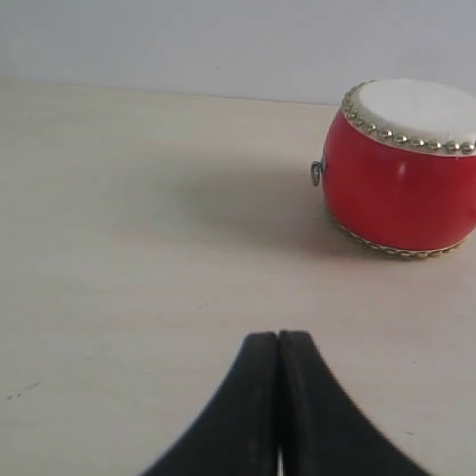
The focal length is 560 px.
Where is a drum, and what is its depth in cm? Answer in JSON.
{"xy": [409, 169], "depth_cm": 38.4}
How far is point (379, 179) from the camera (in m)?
0.40
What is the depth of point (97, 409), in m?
0.31
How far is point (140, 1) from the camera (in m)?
0.60
